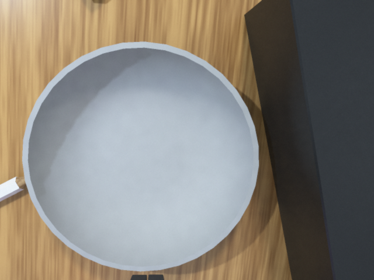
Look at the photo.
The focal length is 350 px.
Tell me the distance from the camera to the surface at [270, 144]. 0.215 m.
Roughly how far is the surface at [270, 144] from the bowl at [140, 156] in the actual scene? 0.081 m.
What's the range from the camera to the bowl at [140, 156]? 0.215 m.
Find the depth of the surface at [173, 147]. 0.215 m.
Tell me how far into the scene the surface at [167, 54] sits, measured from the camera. 0.182 m.
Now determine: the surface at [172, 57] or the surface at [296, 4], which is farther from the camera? The surface at [172, 57].
